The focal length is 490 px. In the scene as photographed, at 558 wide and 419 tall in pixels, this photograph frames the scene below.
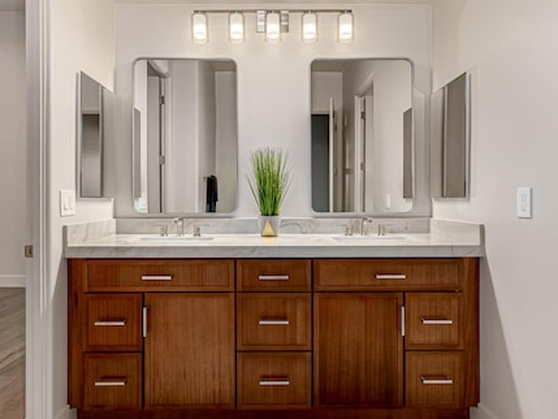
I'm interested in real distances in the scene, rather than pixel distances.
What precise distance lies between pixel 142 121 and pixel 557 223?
2207mm

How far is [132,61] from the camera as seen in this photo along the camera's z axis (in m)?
2.89

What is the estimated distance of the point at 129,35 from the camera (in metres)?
2.88

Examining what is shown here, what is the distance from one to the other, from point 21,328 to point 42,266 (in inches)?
80.2

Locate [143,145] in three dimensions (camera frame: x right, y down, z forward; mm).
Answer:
(-798, -380, 2894)

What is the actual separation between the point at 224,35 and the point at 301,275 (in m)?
1.54

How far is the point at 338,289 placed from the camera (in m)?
2.25

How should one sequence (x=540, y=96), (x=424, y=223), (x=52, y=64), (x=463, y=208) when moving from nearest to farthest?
(x=540, y=96), (x=52, y=64), (x=463, y=208), (x=424, y=223)

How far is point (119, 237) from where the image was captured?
273 centimetres

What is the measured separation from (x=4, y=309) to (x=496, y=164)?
3.99m

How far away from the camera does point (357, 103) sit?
290cm

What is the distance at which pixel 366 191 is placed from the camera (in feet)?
9.57

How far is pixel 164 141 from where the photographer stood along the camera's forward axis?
9.49 feet

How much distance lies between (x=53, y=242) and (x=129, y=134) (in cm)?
100

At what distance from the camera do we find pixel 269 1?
2831 mm

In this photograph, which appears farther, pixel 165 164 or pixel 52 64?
pixel 165 164

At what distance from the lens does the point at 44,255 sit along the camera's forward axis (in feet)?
6.70

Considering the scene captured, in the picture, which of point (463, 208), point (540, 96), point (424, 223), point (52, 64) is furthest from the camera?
point (424, 223)

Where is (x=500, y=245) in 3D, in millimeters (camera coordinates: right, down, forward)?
(925, 149, 2077)

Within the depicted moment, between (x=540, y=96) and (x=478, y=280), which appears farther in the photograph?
(x=478, y=280)

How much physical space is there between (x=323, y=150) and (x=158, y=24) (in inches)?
48.1

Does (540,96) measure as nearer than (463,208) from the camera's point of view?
Yes

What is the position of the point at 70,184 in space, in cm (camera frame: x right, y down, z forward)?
(-96, -12, 226)
